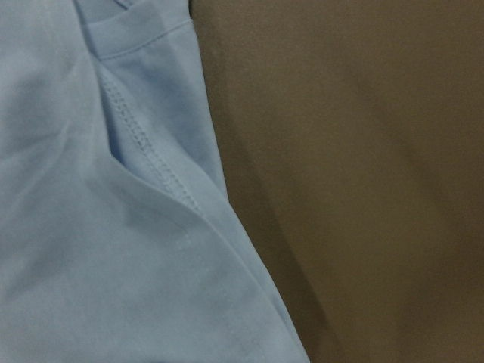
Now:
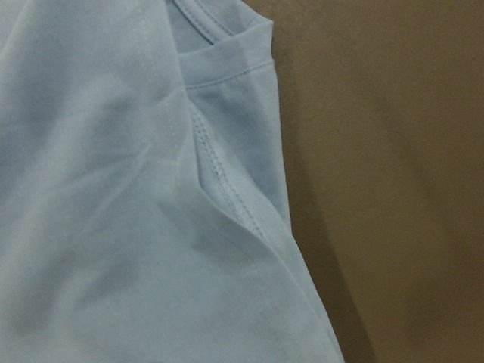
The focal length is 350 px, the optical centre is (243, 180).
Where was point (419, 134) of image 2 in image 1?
[348, 85]
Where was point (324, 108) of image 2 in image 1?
[249, 66]
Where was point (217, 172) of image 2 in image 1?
[140, 143]
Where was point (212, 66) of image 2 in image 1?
[128, 32]
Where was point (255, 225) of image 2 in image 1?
[186, 194]
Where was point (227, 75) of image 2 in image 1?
[144, 40]
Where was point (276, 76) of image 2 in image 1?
[196, 36]
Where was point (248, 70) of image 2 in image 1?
[165, 33]
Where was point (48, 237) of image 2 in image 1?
out of view
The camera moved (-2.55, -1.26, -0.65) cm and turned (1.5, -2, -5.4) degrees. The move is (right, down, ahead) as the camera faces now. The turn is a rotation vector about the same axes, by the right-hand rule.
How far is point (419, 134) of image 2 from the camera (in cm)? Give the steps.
Same point in image 1: (348, 85)
Lens distortion: small
Without the rotation = (348, 85) rotated by (-1.5, 2, 5.4) degrees = (369, 105)
Disparity in x = 369 - 419 = -50 px
Pixels from centre = 369 - 243 = 126 px
Depth = (focal length * move right - pixels from centre * move ahead) / disparity = (350 * (-2.55) - 126 * (-0.65)) / (-50) = (-892.5 - (-81.9)) / (-50) = -810.6 / (-50) = 16.2 cm
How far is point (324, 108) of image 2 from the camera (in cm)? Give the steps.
Same point in image 1: (249, 66)
Lens distortion: small
Without the rotation = (249, 66) rotated by (-1.5, 2, 5.4) degrees = (271, 77)
Disparity in x = 271 - 324 = -53 px
Pixels from centre = 271 - 243 = 28 px
Depth = (focal length * move right - pixels from centre * move ahead) / disparity = (350 * (-2.55) - 28 * (-0.65)) / (-53) = (-892.5 - (-18.2)) / (-53) = -874.3 / (-53) = 16.5 cm
